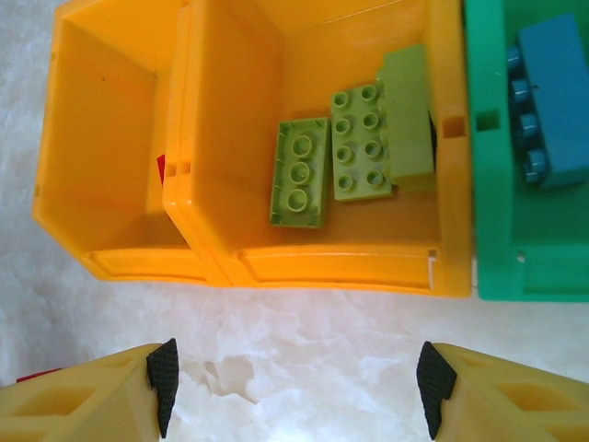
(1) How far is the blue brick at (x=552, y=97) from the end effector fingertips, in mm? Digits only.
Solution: 142
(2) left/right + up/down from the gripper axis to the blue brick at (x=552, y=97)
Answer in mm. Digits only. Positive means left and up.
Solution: [-102, 56]
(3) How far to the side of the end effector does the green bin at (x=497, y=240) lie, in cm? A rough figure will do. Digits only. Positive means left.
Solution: -7
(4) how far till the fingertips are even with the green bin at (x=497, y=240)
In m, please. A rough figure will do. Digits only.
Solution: 0.04
